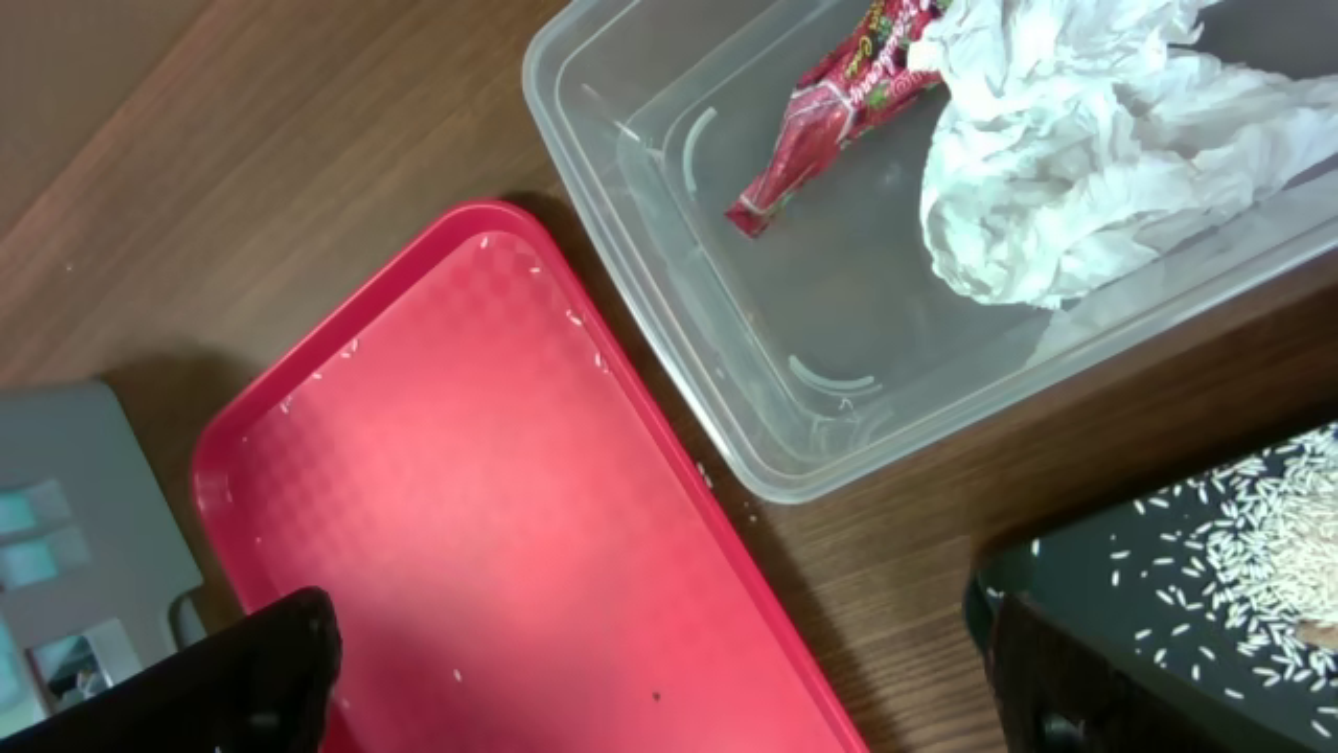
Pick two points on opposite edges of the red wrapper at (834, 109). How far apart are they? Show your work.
Real size ≈ 3.4 cm
Opposite edges: (801, 79), (861, 134)
Apparent size = √((861 − 801)² + (134 − 79)²) = 81 px
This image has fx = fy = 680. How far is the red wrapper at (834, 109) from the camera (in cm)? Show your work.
Depth = focal length × real size ÷ apparent size = 680 × 3.4 ÷ 81 = 28.5 cm
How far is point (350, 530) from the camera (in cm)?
40.5
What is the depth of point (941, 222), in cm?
27.3
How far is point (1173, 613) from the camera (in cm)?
27.3
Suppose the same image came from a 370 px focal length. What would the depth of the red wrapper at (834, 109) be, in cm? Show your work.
Depth = focal length × real size ÷ apparent size = 370 × 3.4 ÷ 81 = 15.5 cm
